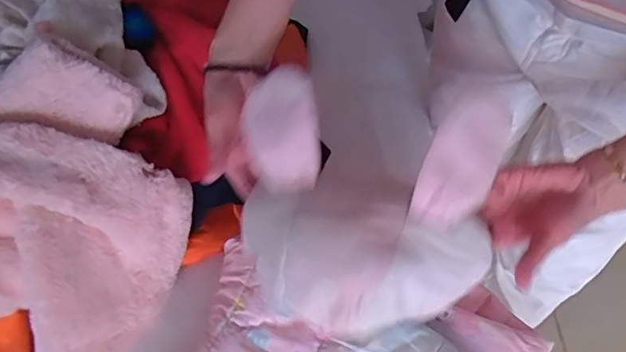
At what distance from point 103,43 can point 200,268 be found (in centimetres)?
29.4

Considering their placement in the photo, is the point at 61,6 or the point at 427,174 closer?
the point at 427,174

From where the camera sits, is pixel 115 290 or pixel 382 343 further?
pixel 115 290

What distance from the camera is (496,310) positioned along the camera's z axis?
1.890ft

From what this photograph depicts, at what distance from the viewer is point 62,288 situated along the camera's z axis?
53.6 centimetres

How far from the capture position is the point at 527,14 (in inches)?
21.12

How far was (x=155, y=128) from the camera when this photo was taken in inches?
25.19

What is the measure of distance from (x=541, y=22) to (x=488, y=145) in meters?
0.202

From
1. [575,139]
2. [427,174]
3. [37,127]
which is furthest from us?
[575,139]

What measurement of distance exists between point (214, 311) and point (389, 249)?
0.803 feet

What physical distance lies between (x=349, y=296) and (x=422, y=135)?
397mm

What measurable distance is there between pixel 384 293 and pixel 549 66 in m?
0.321

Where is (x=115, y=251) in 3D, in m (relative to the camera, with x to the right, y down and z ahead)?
(-0.220, 0.084, 0.577)

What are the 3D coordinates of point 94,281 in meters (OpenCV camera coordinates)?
(-0.236, 0.114, 0.559)

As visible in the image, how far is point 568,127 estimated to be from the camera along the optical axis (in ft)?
1.953

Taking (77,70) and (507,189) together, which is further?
(77,70)

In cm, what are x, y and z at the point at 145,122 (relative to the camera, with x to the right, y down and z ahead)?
(-20.3, -6.5, 62.6)

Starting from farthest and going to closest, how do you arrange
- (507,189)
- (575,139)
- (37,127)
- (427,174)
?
(575,139)
(37,127)
(507,189)
(427,174)

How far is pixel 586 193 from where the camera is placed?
449 millimetres

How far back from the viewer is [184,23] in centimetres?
73.5

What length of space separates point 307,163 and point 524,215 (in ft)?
0.667

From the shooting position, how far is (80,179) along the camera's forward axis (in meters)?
0.535

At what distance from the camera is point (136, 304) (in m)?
0.588
